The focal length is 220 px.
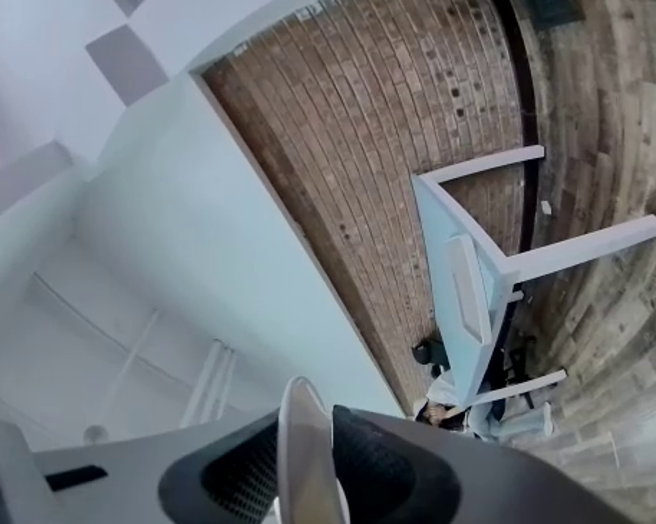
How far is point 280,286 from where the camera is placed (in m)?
1.489

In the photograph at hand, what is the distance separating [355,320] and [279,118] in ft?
5.286

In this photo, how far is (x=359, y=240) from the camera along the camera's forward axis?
1407mm

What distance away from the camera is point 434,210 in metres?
0.893

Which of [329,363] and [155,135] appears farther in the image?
[329,363]

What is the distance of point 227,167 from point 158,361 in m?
1.853

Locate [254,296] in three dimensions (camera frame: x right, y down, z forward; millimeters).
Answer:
(-553, 251, 1565)

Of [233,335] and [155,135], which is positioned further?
[233,335]

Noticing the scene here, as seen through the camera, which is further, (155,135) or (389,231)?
(389,231)

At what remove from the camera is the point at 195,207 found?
1.142 meters

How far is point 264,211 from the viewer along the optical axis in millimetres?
1162

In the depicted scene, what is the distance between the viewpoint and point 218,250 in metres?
1.323

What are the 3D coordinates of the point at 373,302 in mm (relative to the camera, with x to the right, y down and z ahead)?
(380, 323, 1745)

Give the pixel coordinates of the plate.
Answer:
(305,503)

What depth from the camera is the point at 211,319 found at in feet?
5.853

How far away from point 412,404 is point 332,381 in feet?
6.673

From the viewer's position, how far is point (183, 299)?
1.637 meters

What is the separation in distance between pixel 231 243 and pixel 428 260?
1.293 meters
